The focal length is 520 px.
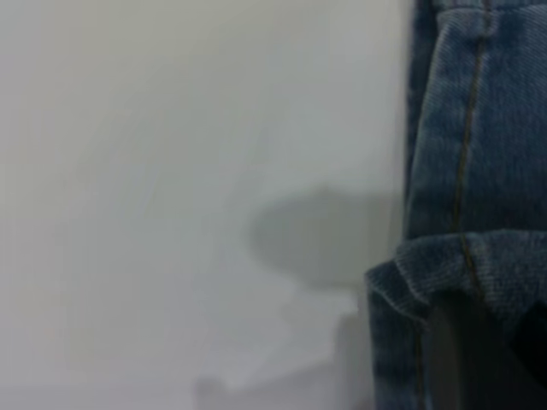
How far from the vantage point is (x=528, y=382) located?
92 millimetres

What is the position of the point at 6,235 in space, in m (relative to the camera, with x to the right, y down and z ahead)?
(-0.096, 0.009, 0.187)

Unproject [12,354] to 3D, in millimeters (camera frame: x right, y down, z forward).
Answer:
(-89, 48, 176)

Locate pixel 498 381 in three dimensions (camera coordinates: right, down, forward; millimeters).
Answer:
(37, 29, 89)

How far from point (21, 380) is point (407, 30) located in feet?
0.561

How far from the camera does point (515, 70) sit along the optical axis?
0.552 ft

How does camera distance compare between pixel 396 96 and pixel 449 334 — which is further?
pixel 396 96

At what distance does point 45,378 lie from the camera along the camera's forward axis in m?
0.172

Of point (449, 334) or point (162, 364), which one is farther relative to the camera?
point (162, 364)

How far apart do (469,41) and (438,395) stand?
0.370 ft

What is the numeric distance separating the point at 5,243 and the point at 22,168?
27mm

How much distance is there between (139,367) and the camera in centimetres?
16.7

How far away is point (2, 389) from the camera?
17.4 centimetres

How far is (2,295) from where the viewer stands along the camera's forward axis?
0.182 meters

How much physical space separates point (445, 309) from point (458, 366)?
23 millimetres

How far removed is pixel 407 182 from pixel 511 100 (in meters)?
0.043

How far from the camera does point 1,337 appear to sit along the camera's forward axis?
0.585 feet

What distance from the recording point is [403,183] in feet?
0.535

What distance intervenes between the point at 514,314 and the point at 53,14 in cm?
19.0

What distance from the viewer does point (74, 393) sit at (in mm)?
169
